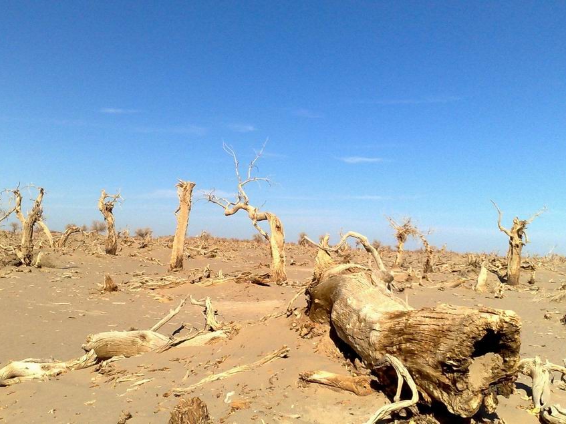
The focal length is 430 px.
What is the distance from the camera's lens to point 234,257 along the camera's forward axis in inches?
950

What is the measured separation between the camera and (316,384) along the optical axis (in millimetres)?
3799

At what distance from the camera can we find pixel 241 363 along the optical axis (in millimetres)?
4644

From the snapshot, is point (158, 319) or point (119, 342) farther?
point (158, 319)

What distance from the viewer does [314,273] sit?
6067 millimetres

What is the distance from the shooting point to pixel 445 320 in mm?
3153

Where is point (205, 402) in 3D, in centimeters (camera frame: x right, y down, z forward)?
(-67, 165, 375)

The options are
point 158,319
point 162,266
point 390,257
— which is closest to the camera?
point 158,319

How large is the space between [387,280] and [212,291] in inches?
312

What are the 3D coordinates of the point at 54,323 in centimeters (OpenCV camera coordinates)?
(-468, 229, 892)

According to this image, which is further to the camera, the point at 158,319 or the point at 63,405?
the point at 158,319

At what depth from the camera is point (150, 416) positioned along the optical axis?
144 inches

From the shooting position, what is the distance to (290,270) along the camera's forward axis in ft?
63.1

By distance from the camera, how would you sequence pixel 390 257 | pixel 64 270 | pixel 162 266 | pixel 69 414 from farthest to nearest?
pixel 390 257
pixel 162 266
pixel 64 270
pixel 69 414

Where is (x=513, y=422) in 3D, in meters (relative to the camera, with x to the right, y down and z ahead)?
(1.90, 1.74, 3.52)

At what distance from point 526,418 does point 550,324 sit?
7.11 m

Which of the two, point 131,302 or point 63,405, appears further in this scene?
point 131,302

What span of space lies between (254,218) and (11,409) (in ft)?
36.2

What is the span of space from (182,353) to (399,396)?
3.12 metres

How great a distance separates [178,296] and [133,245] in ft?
49.6

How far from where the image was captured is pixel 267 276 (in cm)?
1453

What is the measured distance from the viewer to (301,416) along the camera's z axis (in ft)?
11.0

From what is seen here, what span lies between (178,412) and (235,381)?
3.10 feet
